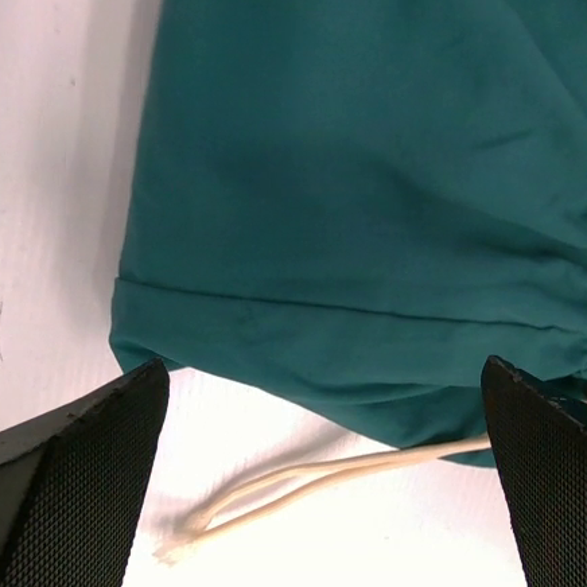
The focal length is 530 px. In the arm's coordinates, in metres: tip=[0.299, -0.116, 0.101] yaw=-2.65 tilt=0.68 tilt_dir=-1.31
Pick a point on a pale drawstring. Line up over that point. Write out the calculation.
Pale drawstring: at (338, 470)
Going straight down, the gripper lands at: (290, 331)
Gap right in the picture ≈ 0.027 m
Gap up in the picture ≈ -0.081 m
Picture right, in the arm's axes = (cos(yaw), sin(yaw)) = (cos(-2.65), sin(-2.65)) = (-0.882, -0.472)
Picture up, in the arm's axes = (-sin(yaw), cos(yaw)) = (0.472, -0.882)
Move = gap right · picture right + gap up · picture up = 0.027 · (-0.882, -0.472) + (-0.081) · (0.472, -0.882) = (-0.062, 0.059) m
Goal = tip + move = (0.299, -0.116) + (-0.062, 0.059) = (0.237, -0.057) m
Length of the move = √((-0.062)² + 0.059²) = 0.086 m
Lined up before moving (within 0.02 m)? 0.086 ≥ 0.02, so no
